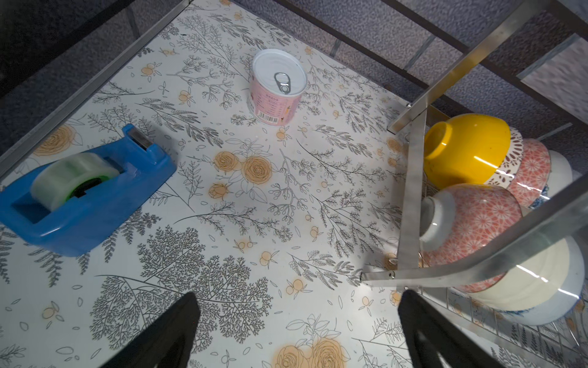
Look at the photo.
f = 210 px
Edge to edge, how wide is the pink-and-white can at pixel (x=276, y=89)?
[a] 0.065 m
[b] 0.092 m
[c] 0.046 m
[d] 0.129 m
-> [a]
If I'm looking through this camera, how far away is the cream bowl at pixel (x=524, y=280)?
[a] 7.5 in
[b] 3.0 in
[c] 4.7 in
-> [a]
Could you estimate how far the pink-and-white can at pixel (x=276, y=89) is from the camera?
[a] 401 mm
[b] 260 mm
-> [b]
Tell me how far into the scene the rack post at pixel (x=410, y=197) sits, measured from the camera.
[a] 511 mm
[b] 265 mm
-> [b]
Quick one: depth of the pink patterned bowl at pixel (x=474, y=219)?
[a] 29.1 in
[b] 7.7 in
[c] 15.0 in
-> [b]
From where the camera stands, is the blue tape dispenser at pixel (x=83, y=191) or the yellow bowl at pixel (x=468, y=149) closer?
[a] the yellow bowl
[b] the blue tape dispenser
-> [b]
